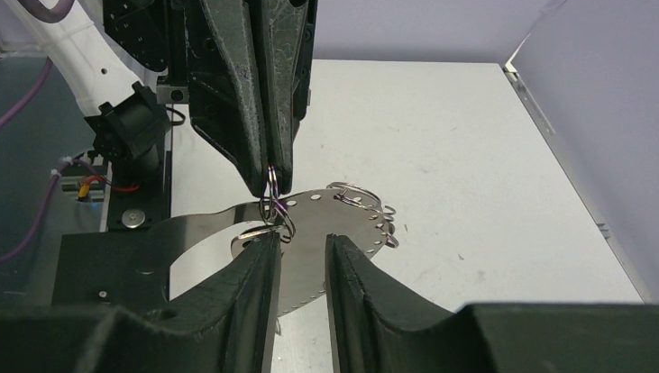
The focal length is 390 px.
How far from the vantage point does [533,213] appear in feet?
2.25

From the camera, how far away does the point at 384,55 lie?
853mm

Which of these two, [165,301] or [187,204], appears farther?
[187,204]

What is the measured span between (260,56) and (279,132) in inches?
1.31

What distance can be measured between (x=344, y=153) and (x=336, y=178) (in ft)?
0.19

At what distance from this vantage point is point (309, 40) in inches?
7.46

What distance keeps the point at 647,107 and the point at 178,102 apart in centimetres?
75.2

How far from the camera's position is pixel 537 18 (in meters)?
0.85

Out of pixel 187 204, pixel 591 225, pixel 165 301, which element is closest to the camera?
pixel 165 301

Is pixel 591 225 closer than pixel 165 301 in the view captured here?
No

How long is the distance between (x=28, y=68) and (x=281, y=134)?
72.1 centimetres

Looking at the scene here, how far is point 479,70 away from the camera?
0.89 meters

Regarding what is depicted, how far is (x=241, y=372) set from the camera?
0.242 feet

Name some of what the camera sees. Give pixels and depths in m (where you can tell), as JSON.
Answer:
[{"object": "table", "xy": [435, 132], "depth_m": 0.747}, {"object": "keyring", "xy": [368, 193]}]

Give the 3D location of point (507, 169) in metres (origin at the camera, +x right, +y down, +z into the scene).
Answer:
(0.324, -0.030, 0.733)

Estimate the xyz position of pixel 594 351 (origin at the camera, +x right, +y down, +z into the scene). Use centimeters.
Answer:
(2.2, 1.4, 3.3)

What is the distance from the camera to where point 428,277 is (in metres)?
0.57

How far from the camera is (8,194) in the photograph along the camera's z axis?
505mm
